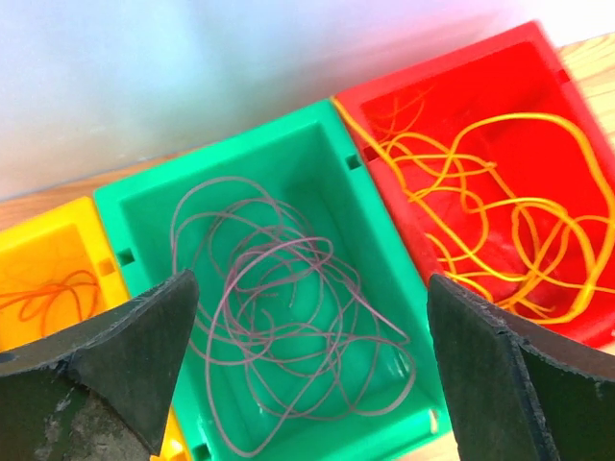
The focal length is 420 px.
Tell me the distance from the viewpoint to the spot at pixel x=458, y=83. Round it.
23 cm or so.
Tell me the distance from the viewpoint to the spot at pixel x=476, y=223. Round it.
27 cm or so.
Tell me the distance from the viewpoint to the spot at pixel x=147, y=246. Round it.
20 cm or so.
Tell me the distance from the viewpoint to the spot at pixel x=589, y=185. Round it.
22 cm or so.
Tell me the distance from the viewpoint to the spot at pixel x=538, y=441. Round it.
8 cm or so.
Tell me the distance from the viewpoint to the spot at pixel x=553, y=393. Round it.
7 cm or so.
